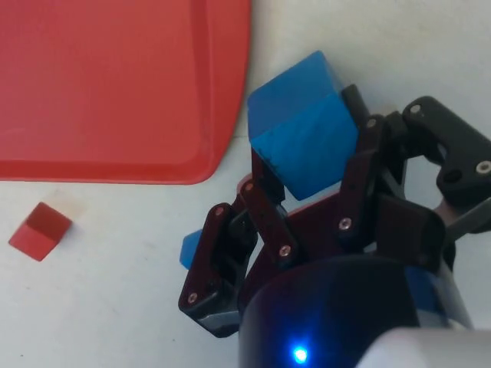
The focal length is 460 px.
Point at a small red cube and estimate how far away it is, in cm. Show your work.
Pixel: (44, 226)
Opposite edges: (25, 253), (56, 211)
Size in the image = sqrt((56 - 25)^2 + (253 - 211)^2) = 52 px
True size: about 3.9 cm
Depth = focal length * true size / size in the image = 460 * 3.9 / 52 = 34.5 cm
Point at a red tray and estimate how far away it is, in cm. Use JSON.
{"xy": [121, 90], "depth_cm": 30.9}
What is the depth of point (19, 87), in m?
0.311
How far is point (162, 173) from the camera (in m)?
0.338
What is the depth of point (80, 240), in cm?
39.4
